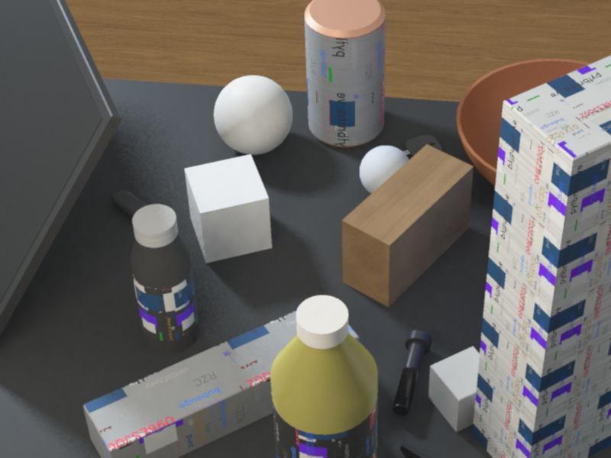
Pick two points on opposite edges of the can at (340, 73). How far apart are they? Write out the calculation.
Real size ≈ 6.4 cm
Edges: (307, 73), (384, 73)
Size in pixels = 384 - 307 = 77 px
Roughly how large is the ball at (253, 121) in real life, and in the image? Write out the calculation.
Real size ≈ 6.5 cm
Edges: (253, 75), (253, 153)
Size in pixels = 153 - 75 = 78 px
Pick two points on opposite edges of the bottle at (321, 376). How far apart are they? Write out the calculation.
Real size ≈ 6.4 cm
Edges: (270, 376), (377, 376)
Size in pixels = 377 - 270 = 107 px
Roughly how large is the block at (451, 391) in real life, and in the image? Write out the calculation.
Real size ≈ 4.8 cm
Edges: (449, 423), (455, 354)
Size in pixels = sqrt((455 - 449)^2 + (423 - 354)^2) = 69 px
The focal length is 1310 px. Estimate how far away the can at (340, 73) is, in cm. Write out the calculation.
Distance from the camera = focal length * real size / size in pixels = 1310 * 6.4 / 77 = 108.9 cm
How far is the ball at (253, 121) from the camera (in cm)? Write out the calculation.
Distance from the camera = focal length * real size / size in pixels = 1310 * 6.5 / 78 = 109.2 cm
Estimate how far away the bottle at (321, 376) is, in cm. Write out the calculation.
Distance from the camera = focal length * real size / size in pixels = 1310 * 6.4 / 107 = 78.4 cm
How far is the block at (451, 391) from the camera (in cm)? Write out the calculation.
Distance from the camera = focal length * real size / size in pixels = 1310 * 4.8 / 69 = 91.1 cm
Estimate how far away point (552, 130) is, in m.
0.685
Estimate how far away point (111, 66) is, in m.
2.668
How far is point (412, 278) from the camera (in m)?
1.008
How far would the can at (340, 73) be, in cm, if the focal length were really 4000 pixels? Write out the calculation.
Distance from the camera = focal length * real size / size in pixels = 4000 * 6.4 / 77 = 332.5 cm
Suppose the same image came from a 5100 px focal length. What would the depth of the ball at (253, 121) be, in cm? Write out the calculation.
Distance from the camera = focal length * real size / size in pixels = 5100 * 6.5 / 78 = 425.0 cm
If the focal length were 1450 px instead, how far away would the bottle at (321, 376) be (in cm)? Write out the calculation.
Distance from the camera = focal length * real size / size in pixels = 1450 * 6.4 / 107 = 86.7 cm
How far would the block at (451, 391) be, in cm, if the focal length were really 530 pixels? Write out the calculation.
Distance from the camera = focal length * real size / size in pixels = 530 * 4.8 / 69 = 36.9 cm
